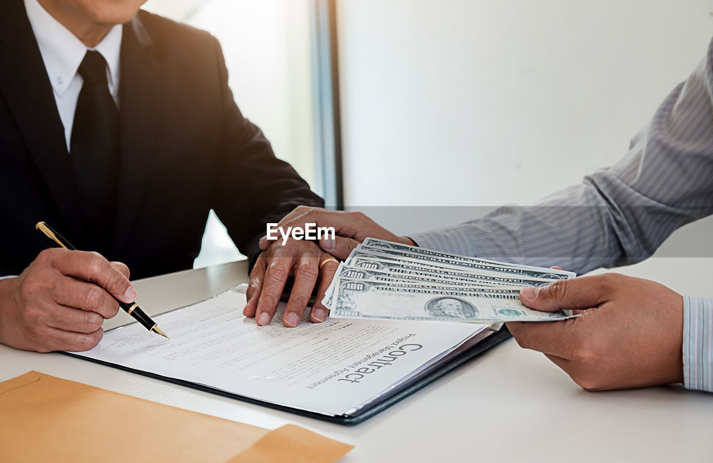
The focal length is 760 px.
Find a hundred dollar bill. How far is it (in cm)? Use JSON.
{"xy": [429, 305], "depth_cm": 47.8}
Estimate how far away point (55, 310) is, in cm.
53.8
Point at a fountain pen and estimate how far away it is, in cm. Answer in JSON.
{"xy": [123, 305], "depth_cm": 55.5}
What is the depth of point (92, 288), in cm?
54.5
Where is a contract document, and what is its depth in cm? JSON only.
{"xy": [287, 354], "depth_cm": 51.3}
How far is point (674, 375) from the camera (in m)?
0.44
